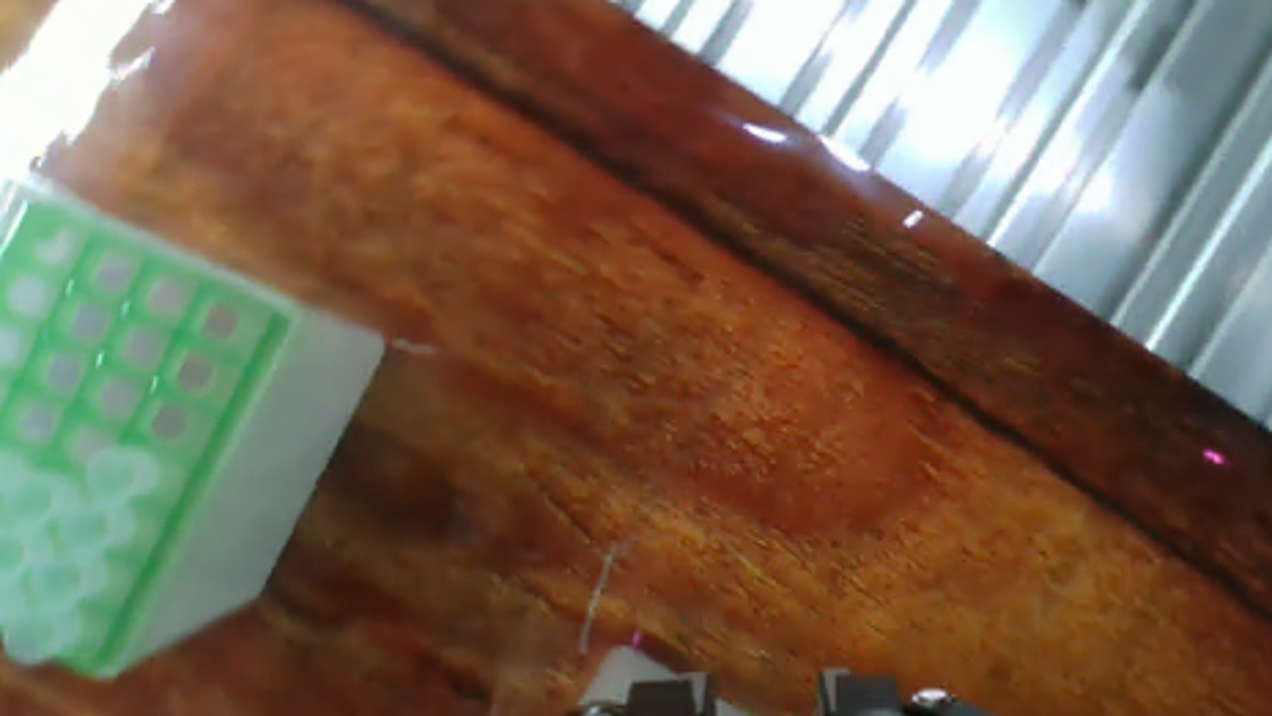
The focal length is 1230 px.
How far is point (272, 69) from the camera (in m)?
0.510
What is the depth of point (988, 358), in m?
0.522
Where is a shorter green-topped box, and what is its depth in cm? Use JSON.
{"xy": [132, 393], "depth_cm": 36.8}
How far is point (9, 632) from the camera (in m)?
0.352
